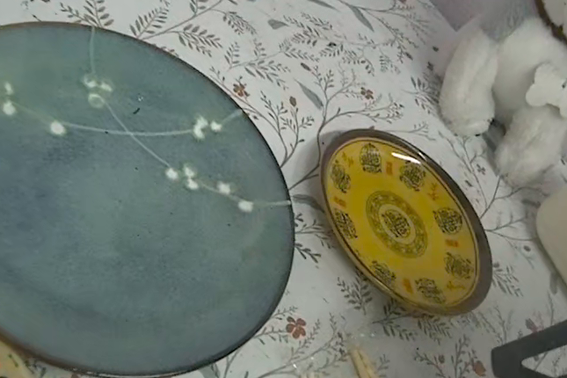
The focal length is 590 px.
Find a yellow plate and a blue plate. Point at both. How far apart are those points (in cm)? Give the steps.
Yellow plate: pixel (402, 214), depth ≈ 45.3 cm
Blue plate: pixel (85, 181), depth ≈ 31.4 cm
Offset in the image plane ≈ 20.1 cm
Depth offset = 45.3 - 31.4 = 13.9 cm
Total distance = sqrt(offset in the image plane^2 + depth offset^2) = sqrt(20.1^2 + 13.9^2) = 24.4 cm
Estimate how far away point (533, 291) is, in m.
0.484
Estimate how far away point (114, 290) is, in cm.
28.7
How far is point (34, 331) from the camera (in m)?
0.245
